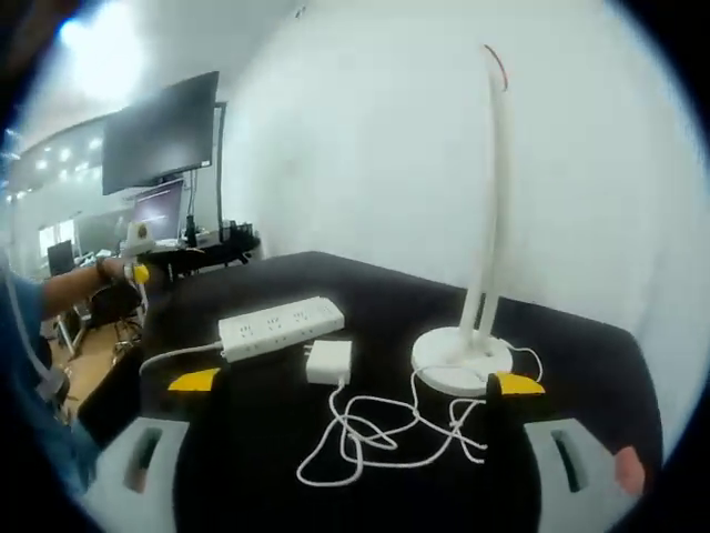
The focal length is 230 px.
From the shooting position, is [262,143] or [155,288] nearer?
[155,288]

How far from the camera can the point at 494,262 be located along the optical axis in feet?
0.831

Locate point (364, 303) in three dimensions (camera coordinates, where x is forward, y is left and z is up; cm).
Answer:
(49.3, -1.6, -7.5)

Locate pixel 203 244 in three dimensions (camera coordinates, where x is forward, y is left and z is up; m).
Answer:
(1.347, 1.044, 0.161)

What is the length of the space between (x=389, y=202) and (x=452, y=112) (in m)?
0.336

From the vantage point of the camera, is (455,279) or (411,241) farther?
(411,241)

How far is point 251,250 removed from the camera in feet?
5.070

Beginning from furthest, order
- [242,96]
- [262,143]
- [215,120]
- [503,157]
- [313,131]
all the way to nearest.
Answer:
[215,120], [242,96], [262,143], [313,131], [503,157]

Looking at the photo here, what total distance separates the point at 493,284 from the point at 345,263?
1.958ft

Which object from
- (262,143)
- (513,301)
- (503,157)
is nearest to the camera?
(503,157)

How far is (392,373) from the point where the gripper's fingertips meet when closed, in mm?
172

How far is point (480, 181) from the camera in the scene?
0.482 metres

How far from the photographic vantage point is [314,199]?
38.81 inches

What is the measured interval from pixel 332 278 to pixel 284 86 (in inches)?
47.73

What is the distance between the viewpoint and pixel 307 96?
890 millimetres

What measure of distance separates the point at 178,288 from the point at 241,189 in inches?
57.03

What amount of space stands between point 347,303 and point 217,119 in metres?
3.033

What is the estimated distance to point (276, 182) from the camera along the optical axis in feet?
4.008

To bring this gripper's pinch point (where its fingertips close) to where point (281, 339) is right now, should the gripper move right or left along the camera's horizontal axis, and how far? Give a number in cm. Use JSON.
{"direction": "left", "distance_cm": 12.6}

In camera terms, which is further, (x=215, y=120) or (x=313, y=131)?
(x=215, y=120)

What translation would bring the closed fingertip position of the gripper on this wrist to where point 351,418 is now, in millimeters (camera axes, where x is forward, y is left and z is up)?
(79, 17, -99)

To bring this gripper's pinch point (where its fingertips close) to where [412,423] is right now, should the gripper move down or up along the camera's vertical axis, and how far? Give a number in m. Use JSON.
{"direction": "down", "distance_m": 0.102}

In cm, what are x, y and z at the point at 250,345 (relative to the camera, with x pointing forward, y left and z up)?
(30.2, 15.5, -11.2)

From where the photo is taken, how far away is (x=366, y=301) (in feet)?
1.650

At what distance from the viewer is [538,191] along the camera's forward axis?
0.384 meters

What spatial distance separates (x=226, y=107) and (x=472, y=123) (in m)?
2.897

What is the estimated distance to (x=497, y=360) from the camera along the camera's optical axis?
0.259 metres
